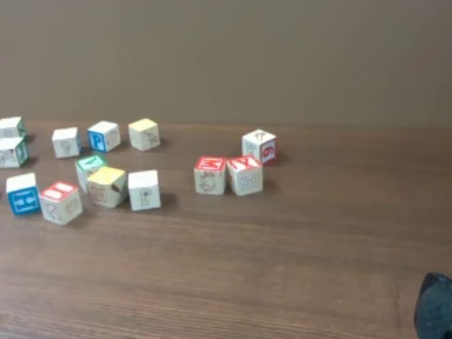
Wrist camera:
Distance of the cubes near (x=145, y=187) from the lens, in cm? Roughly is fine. 45
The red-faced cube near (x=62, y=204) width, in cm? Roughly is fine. 4
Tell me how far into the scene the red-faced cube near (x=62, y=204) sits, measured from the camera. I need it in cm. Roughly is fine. 44
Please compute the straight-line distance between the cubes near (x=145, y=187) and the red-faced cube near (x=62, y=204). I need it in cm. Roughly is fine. 8
